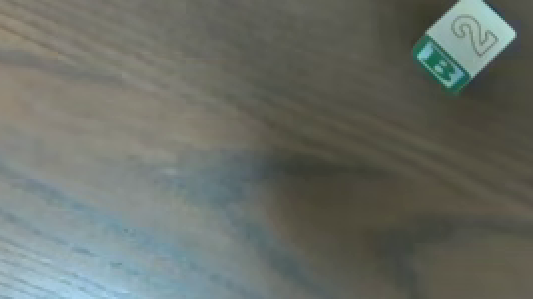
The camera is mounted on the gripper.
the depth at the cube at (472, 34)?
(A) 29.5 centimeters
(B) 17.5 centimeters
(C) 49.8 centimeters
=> (A) 29.5 centimeters
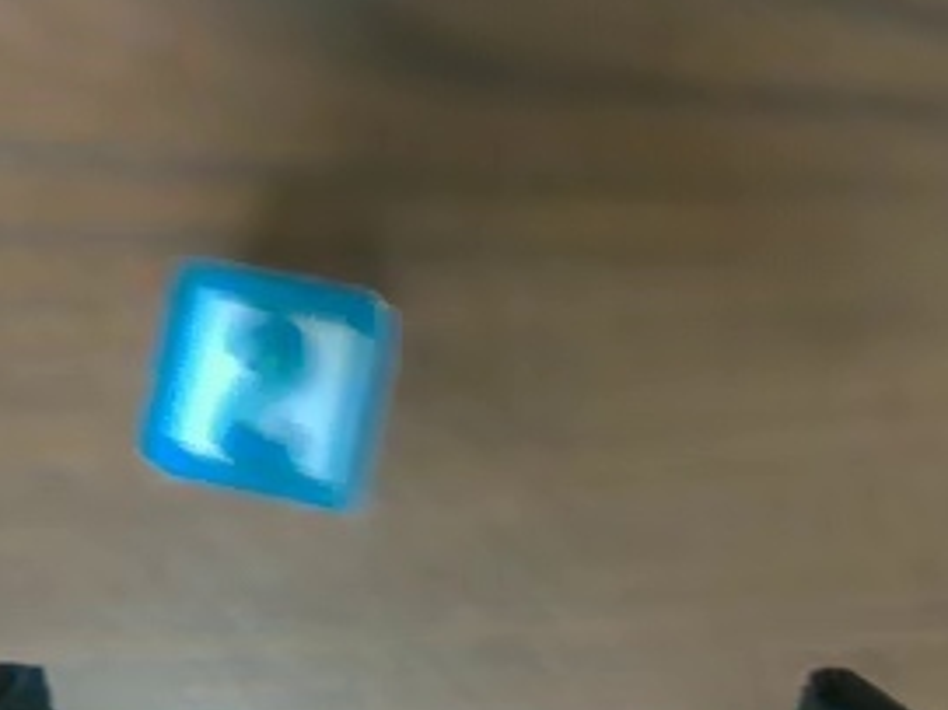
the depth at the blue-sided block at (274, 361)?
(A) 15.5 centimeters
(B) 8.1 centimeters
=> (A) 15.5 centimeters
